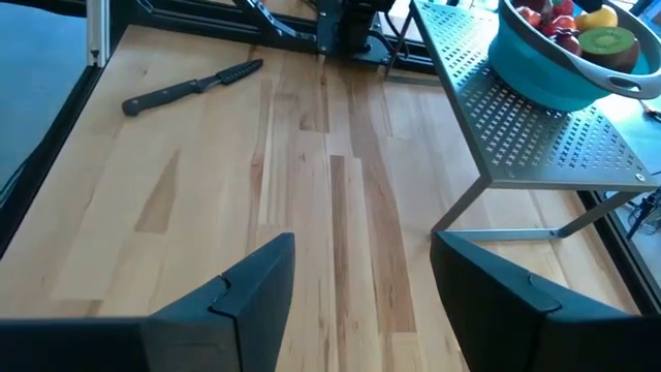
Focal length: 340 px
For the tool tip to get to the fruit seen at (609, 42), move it 273 mm right, 74 mm up and 281 mm forward.
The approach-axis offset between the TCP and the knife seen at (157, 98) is 357 mm.
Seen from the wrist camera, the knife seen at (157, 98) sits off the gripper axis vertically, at 10 mm up.
